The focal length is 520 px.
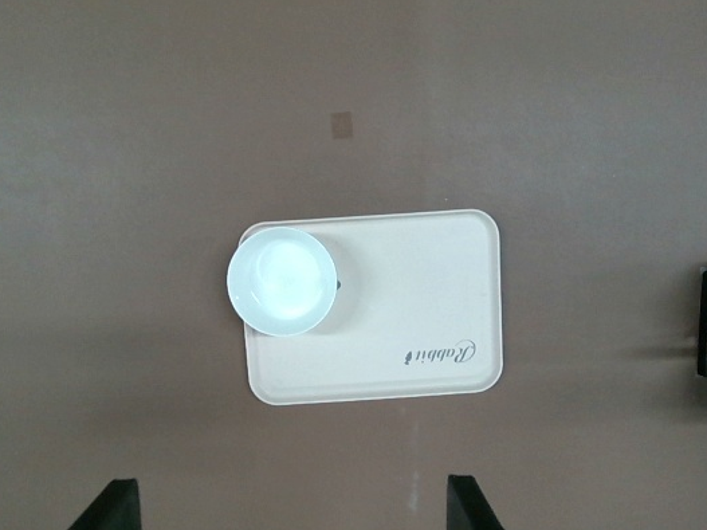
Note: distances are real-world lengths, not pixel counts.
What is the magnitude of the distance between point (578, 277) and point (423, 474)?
306mm

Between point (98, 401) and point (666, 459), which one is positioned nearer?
point (98, 401)

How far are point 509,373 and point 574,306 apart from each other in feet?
0.369

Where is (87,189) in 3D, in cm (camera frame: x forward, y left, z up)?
(59.7, 31.1, 8.8)

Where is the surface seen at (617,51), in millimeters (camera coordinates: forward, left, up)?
(618, -302, 244)

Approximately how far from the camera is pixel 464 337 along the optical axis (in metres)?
0.628

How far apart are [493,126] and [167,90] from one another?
37.8 centimetres

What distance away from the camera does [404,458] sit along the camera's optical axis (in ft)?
2.085

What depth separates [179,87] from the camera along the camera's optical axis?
0.596m

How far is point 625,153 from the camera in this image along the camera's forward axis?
0.626 meters

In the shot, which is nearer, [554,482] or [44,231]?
[44,231]

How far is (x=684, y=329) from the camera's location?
0.644 meters

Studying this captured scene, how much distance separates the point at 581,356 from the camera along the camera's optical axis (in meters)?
0.639

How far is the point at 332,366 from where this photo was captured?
624mm

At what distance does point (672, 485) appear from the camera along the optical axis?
2.148 feet

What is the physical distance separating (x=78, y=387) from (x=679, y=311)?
73.7 centimetres

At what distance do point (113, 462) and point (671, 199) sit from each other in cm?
74.6

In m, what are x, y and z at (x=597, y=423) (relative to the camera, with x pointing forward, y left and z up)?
(0.645, -0.302, -0.196)

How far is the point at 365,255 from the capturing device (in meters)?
0.618

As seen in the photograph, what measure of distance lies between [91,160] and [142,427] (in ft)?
1.068
